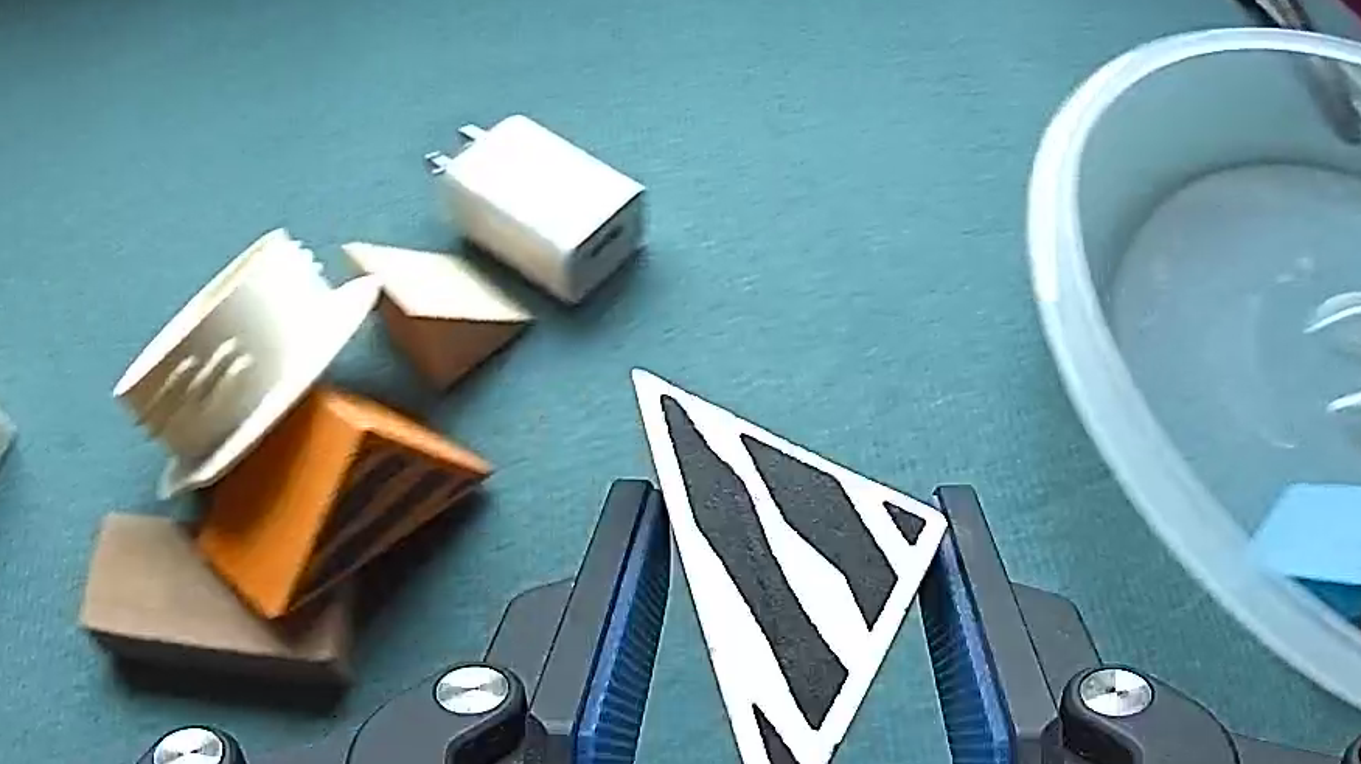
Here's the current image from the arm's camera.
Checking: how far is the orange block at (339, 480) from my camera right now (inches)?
6.0 in
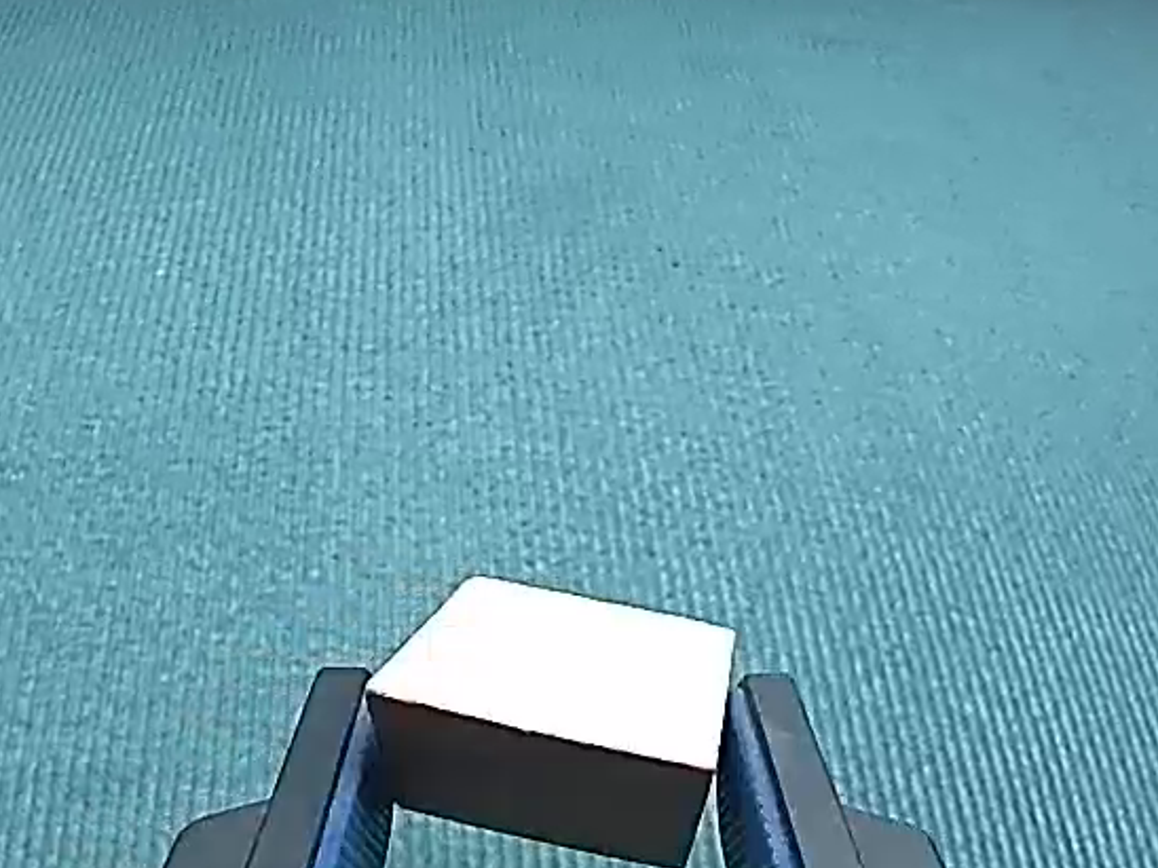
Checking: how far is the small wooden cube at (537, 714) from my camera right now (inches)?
4.3 in
